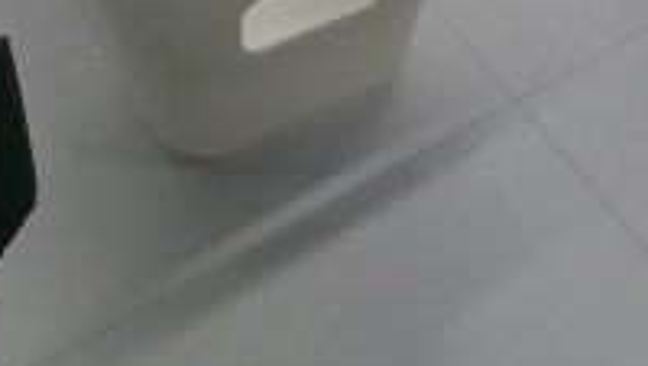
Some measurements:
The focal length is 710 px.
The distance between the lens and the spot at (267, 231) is 8.3 inches.
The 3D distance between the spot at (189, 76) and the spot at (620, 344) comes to 5.4 inches.
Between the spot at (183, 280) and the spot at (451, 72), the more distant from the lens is the spot at (451, 72).
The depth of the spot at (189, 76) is 6.8 inches.
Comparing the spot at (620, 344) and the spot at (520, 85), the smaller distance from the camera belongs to the spot at (620, 344).
